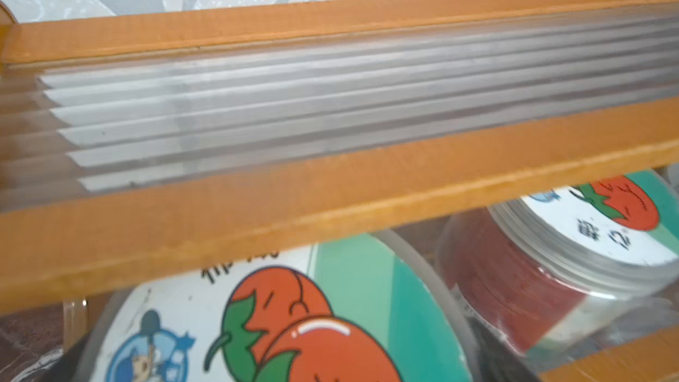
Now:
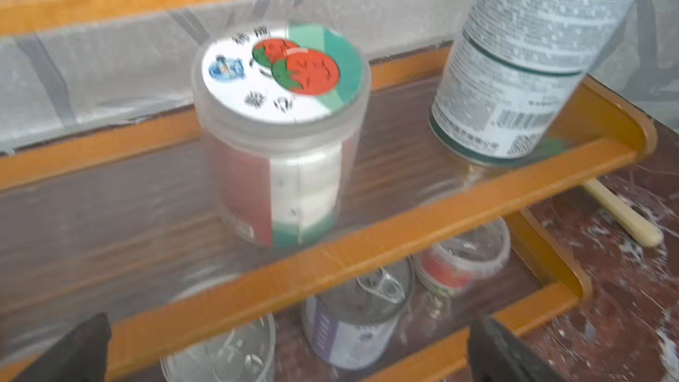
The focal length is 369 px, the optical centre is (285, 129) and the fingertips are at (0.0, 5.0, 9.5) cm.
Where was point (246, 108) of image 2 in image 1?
[584, 238]
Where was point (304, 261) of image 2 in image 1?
[560, 379]
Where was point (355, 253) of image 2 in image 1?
[617, 378]
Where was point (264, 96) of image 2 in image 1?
[596, 227]
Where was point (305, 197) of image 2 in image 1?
[593, 324]
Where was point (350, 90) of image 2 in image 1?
out of view
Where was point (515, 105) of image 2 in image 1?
out of view
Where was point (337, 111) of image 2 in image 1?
out of view
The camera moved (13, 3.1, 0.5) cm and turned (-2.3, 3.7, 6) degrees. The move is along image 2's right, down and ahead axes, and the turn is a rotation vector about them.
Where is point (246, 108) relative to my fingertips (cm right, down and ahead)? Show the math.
Same point in image 1: (584, 238)
Lens distortion: small
Without the rotation = (584, 238) rotated by (2.3, -3.7, -6) degrees = (552, 189)
Shift in x = 552 − 246 = 306 px
Pixels from centre = 552 − 285 = 267 px
Depth = (focal length × move right − pixels from centre × move ahead) / shift = (369 × 13 − 267 × 0.5) / 306 = (4797 − 133.5) / 306 = 4663.5 / 306 = 15.2 cm
Right of the camera = (x − centre x) × depth / focal length = (246 − 285) × 15.2 / 369 = -1.6 cm
Down from the camera = (y − centre y) × depth / focal length = (108 − 129) × 15.2 / 369 = -0.9 cm
Offset = (right, down, depth) − fingertips = (-1.6, -0.9, 15.2) − (0.0, 5.0, 9.5) = (-1.6, -5.9, 5.7) cm
Would closing now pinch that exact spot? no
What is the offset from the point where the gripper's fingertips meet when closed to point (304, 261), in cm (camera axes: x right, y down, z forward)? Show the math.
Same point in image 1: (560, 379)
Lens distortion: small
Without the rotation = (560, 379) rotated by (2.3, -3.7, -6) degrees = (541, 321)
Shift in x = 541 − 304 = 237 px
Pixels from centre = 541 − 285 = 256 px
Depth = (focal length × move right − pixels from centre × move ahead) / shift = (369 × 13 − 256 × 0.5) / 237 = (4797 − 128) / 237 = 4669 / 237 = 19.7 cm
Right of the camera ≈ 1.0 cm
Down from the camera ≈ 6.6 cm
Offset = (right, down, depth) − fingertips = (1.0, 6.6, 19.7) − (0.0, 5.0, 9.5) = (1.0, 1.6, 10.2) cm
Would closing now pinch that exact spot? no
